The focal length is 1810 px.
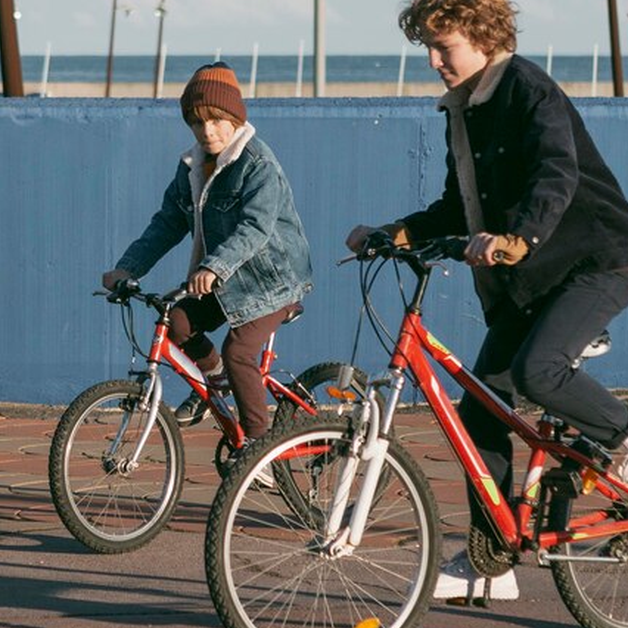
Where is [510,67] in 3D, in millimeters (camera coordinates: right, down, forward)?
(551, -691, 5047)

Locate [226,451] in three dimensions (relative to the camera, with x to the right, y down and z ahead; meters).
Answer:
(-0.33, 0.52, 6.78)

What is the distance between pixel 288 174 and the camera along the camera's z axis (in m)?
9.76

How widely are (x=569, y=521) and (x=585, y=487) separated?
124 millimetres

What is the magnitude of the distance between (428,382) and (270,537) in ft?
2.56

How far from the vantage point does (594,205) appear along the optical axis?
201 inches

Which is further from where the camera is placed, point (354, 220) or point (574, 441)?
point (354, 220)

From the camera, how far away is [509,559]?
16.9 feet

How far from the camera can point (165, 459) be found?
646 centimetres

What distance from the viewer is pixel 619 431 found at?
5066 mm

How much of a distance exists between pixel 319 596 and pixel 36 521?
1967mm

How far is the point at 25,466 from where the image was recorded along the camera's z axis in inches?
320

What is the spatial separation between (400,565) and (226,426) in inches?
61.5

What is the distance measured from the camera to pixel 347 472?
186 inches

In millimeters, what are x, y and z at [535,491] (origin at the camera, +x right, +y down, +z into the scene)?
(630, 505, 5115)

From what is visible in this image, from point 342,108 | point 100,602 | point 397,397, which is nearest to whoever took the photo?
point 397,397

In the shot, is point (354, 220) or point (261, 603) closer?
point (261, 603)

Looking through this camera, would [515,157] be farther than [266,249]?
No

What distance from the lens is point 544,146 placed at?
4919 mm

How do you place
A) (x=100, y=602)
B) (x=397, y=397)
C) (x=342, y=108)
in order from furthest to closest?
(x=342, y=108)
(x=100, y=602)
(x=397, y=397)

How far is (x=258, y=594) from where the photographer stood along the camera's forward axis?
4988 mm

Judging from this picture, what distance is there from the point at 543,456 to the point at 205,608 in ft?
3.99

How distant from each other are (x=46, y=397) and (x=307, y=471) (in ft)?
16.6
